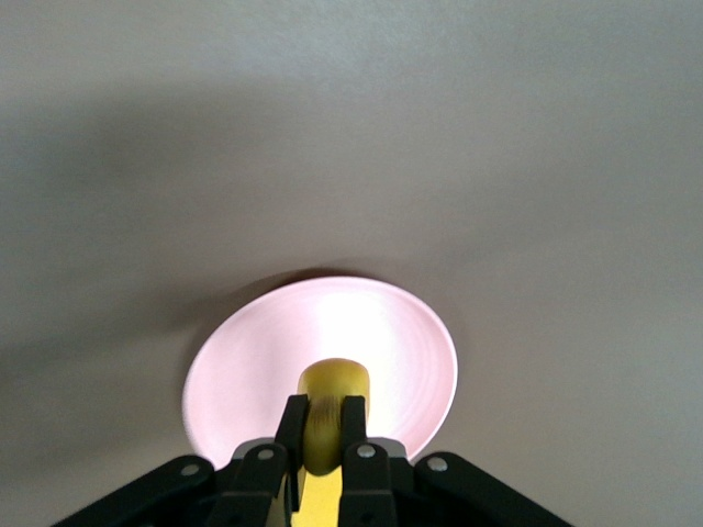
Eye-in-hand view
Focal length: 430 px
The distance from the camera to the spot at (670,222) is 13.4 inches.
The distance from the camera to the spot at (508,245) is 12.5 inches.
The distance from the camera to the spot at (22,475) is 12.3 inches.
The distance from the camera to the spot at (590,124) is 11.5 inches.
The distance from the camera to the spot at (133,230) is 10.2 inches.
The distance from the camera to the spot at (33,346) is 10.9 inches.
